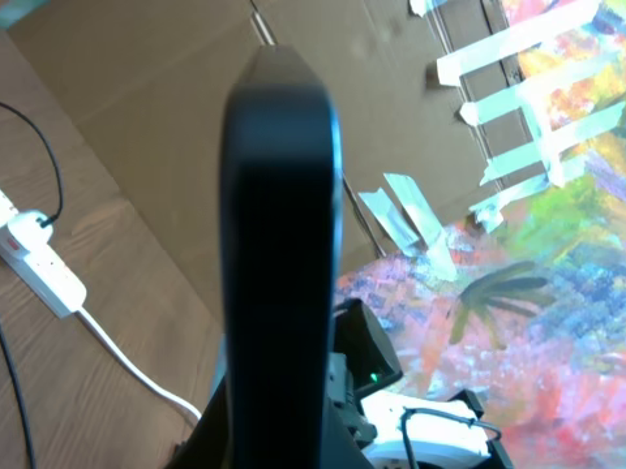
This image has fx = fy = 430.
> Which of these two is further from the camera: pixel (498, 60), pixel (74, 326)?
Pixel (498, 60).
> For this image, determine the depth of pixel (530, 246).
42.3in.
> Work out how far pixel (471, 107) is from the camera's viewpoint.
36.4in.
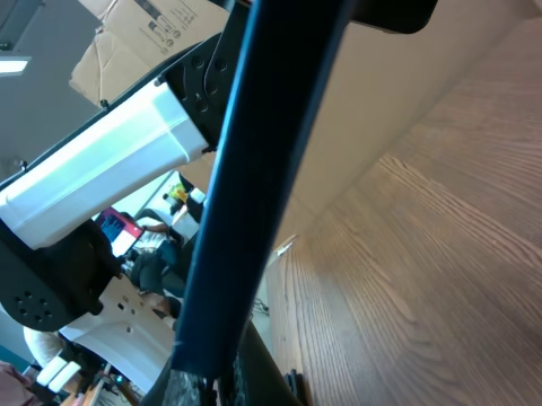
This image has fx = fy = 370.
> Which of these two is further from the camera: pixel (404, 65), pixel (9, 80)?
Pixel (9, 80).
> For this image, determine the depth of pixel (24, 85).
122.9in.
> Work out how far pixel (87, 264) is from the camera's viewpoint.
12.9in.
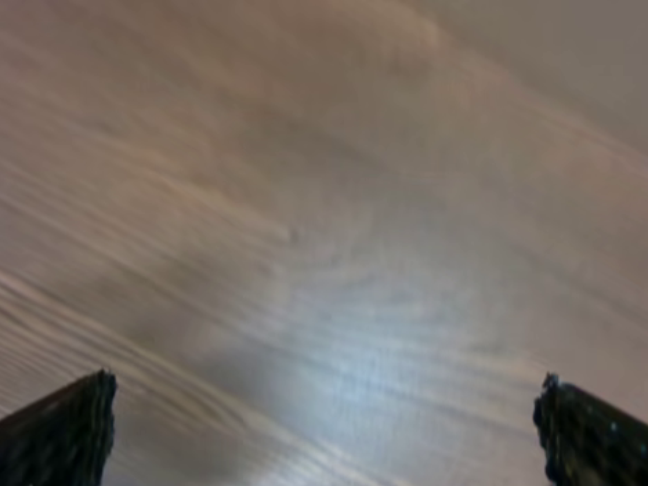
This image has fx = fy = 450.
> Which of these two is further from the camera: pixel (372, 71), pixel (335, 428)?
Pixel (372, 71).
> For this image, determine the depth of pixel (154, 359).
11.8in.
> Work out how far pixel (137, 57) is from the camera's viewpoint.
14.0in.
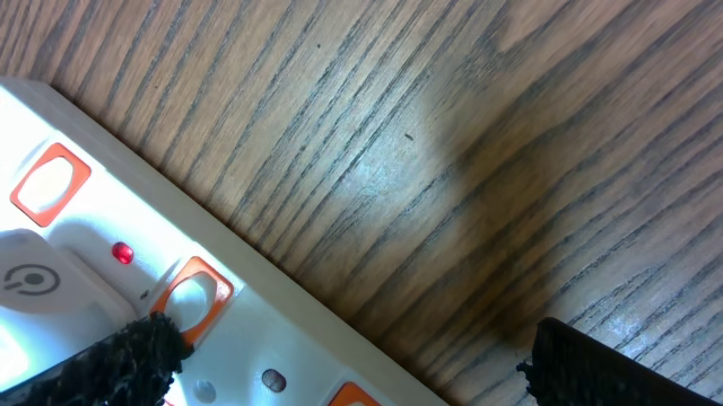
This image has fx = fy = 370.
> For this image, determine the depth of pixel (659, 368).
3.9in.
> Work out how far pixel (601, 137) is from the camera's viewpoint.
3.7in.
